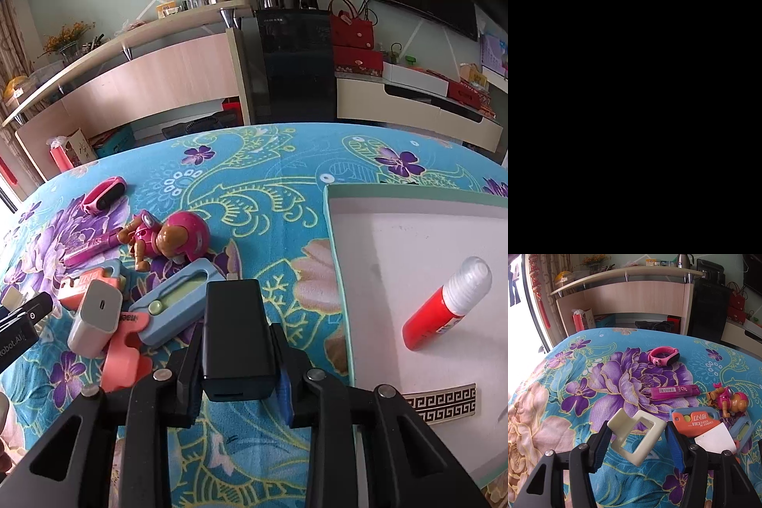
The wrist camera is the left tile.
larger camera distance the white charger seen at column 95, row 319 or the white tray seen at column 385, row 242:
the white tray
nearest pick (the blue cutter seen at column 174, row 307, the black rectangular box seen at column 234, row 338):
the black rectangular box
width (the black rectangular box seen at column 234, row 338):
1.1 inches
